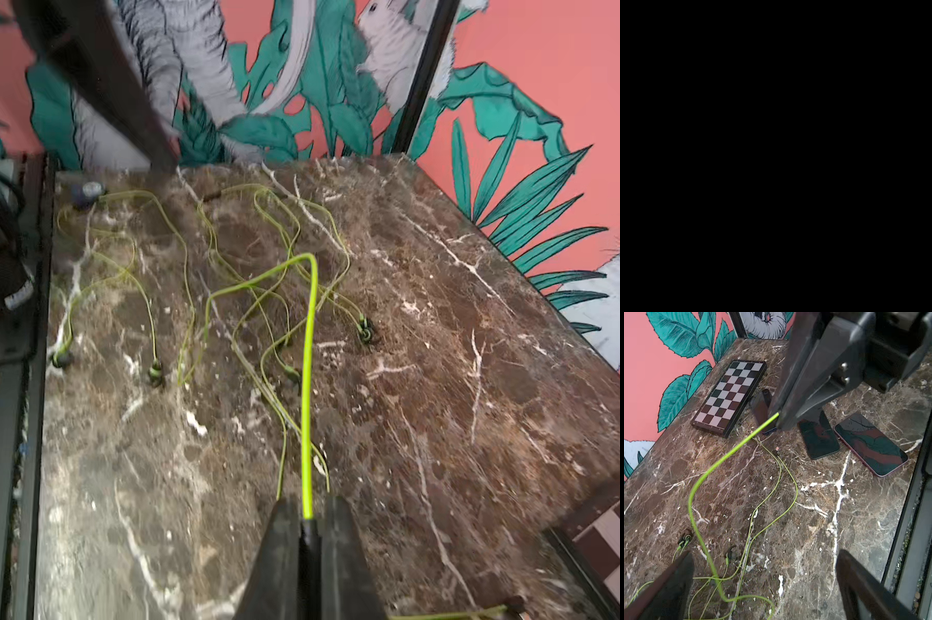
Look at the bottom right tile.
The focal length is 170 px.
How far apart are the fingertips and the small loose plug at <776, 449> (mm)? Reply in plain English. That's about 352 millimetres.
